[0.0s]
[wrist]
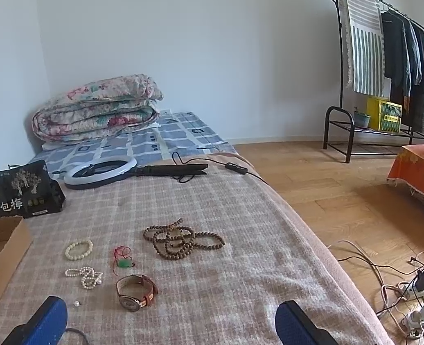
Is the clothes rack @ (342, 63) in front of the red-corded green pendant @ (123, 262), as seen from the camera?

no

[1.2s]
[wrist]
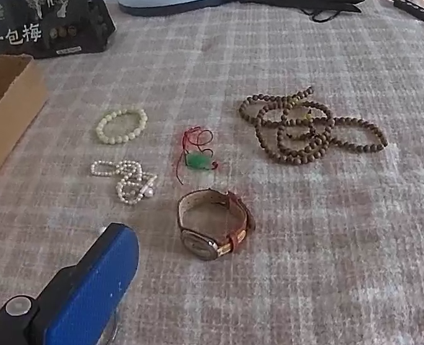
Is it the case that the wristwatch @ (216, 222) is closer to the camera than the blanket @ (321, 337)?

no

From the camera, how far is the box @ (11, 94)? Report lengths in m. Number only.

0.40

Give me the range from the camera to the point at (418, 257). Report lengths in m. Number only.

0.26

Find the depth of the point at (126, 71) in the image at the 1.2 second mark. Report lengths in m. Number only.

0.50

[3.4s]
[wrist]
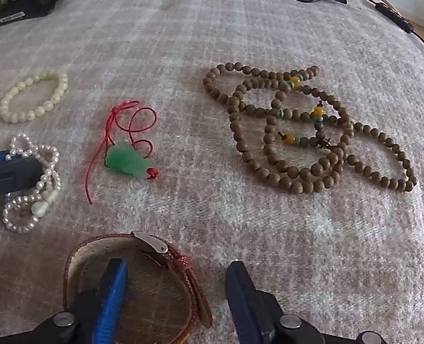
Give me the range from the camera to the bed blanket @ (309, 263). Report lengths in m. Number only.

0.13

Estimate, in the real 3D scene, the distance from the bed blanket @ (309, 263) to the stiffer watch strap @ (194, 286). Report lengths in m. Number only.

0.06

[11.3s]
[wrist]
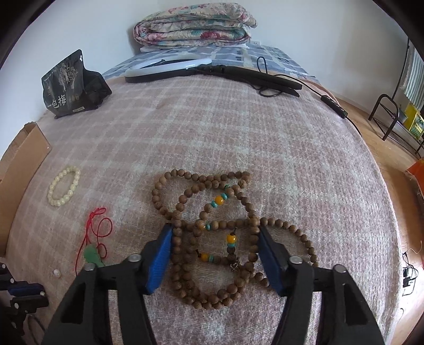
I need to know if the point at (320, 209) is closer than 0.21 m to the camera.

yes

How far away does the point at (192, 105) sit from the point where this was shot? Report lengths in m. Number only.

0.22

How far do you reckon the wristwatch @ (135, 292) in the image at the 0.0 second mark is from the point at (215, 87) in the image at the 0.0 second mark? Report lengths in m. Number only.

1.75

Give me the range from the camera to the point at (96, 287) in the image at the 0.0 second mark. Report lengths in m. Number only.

0.34

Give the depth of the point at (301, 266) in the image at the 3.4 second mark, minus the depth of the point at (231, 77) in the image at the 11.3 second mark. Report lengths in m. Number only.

-0.16

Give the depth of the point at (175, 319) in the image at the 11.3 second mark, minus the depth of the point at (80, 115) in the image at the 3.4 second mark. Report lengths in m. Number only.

-0.09

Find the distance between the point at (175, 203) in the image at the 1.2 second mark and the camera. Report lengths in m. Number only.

0.34

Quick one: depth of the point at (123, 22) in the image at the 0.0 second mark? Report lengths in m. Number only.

1.52

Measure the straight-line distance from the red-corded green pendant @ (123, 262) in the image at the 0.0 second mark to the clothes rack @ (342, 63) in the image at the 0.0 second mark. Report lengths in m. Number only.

1.96

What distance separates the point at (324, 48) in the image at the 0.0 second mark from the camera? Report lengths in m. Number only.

1.92

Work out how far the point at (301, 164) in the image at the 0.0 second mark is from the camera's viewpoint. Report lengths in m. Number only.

1.70

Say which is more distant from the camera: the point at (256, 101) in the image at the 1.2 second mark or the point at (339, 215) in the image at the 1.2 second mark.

point at (256, 101) in the image at the 1.2 second mark

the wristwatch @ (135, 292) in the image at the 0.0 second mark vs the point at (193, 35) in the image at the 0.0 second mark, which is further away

point at (193, 35) in the image at the 0.0 second mark

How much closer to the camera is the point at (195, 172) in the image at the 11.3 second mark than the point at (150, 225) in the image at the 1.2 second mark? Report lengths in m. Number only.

0.18

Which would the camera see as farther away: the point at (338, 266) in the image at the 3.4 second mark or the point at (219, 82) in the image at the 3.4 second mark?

point at (219, 82) in the image at the 3.4 second mark

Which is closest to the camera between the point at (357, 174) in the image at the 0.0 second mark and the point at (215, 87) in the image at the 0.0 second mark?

point at (357, 174) in the image at the 0.0 second mark

